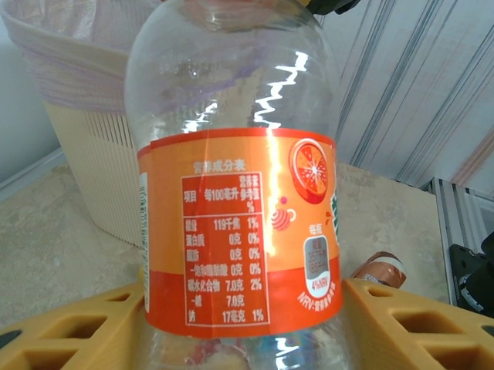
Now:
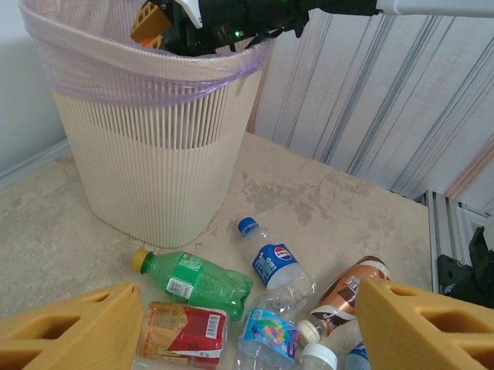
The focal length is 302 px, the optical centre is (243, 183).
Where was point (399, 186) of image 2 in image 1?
[404, 174]
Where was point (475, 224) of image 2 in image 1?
[485, 210]
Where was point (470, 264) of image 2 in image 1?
[483, 253]
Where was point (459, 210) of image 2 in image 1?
[467, 197]
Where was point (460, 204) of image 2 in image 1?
[467, 190]
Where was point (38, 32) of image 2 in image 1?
[22, 40]
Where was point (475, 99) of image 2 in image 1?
[480, 82]
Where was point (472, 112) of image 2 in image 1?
[478, 95]
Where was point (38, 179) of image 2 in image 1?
[35, 192]
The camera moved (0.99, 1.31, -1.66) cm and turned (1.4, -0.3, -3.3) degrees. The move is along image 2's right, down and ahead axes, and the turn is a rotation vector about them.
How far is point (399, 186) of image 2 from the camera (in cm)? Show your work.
In image 1: (404, 174)
Lens distortion: small
Without the rotation = (404, 174) rotated by (-1.4, 0.3, 3.3) degrees = (406, 191)
Disparity in x = 406 − 399 = 7 px, too small to triangulate
Depth by eye ≈ 74.6 cm
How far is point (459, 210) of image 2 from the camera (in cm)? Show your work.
In image 1: (467, 197)
Lens distortion: small
Without the rotation = (467, 197) rotated by (-1.4, 0.3, 3.3) degrees = (469, 217)
Disparity in x = 469 − 459 = 10 px
Pixels from centre = 469 − 243 = 226 px
Depth = (focal length × move right − pixels from centre × move ahead) ÷ disparity = (302 × 0.99 − 226 × (-1.66)) ÷ 10 = (298.98 − (-375.16)) ÷ 10 = 674.14 ÷ 10 = 67.4 cm
